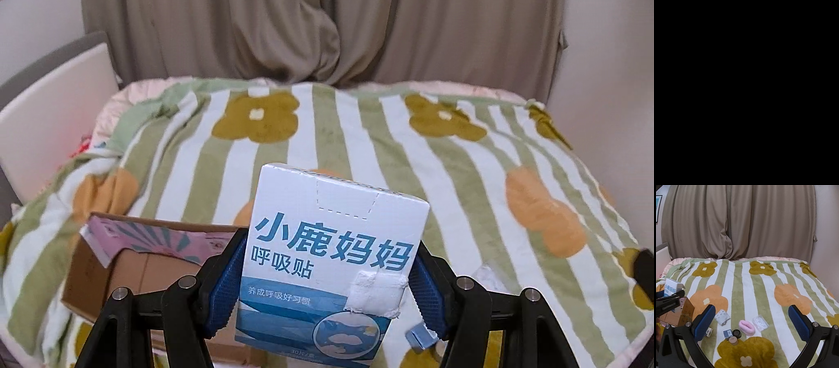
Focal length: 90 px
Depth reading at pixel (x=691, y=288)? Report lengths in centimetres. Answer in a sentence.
The distance from the camera to pixel (x=691, y=288) is 54.4cm.
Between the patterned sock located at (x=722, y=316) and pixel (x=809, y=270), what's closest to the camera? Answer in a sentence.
Of pixel (x=809, y=270) and the patterned sock located at (x=722, y=316), the one nearer the lens is the patterned sock located at (x=722, y=316).
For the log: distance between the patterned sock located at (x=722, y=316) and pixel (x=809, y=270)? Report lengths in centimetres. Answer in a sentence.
From the patterned sock located at (x=722, y=316) to pixel (x=809, y=270) it is 88.3cm.
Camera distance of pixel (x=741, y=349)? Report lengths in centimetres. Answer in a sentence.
The image puts pixel (x=741, y=349) at a depth of 24.3cm.
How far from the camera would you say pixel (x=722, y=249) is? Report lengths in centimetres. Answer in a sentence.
The scene depth at pixel (x=722, y=249) is 91.1cm.
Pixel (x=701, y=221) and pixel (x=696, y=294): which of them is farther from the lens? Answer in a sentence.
When pixel (x=701, y=221) and pixel (x=696, y=294) are compared by camera distance, the farther is pixel (x=701, y=221).
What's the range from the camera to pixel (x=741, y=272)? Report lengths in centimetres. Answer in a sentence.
The range from the camera to pixel (x=741, y=272) is 74.2cm.
